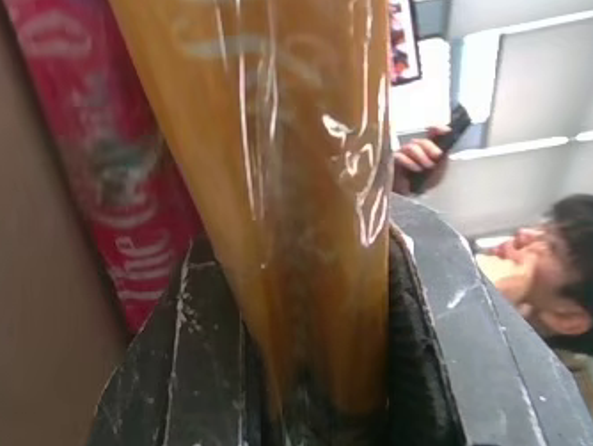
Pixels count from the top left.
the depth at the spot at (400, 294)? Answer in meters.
0.070 meters

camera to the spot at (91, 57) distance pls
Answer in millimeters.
109 millimeters

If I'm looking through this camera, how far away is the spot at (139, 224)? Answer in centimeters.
12.2 centimeters

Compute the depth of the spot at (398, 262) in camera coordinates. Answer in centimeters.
7.3 centimeters

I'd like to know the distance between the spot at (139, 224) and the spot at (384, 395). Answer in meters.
0.063 meters

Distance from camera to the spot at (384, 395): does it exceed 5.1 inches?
No

